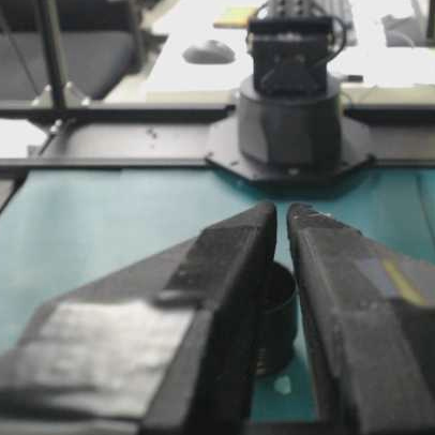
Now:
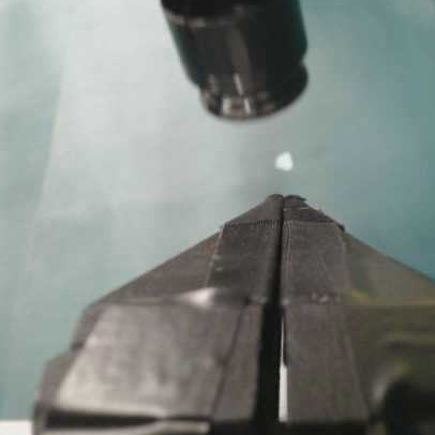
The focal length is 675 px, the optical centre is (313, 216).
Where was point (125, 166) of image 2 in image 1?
hidden
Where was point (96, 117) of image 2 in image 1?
hidden
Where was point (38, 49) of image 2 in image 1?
[69, 234]
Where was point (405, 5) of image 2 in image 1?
[414, 258]
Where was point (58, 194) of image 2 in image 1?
hidden
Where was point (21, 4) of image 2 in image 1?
[62, 190]
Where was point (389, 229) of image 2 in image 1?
out of view
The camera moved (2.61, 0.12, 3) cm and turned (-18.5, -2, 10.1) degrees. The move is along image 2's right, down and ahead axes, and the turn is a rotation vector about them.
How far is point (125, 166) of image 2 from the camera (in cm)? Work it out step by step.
Match in image 1: hidden, so can't triangulate
Depth ≈ 50.6 cm
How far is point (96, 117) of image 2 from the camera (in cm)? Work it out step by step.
Match in image 1: hidden, so can't triangulate
Depth ≈ 55.1 cm
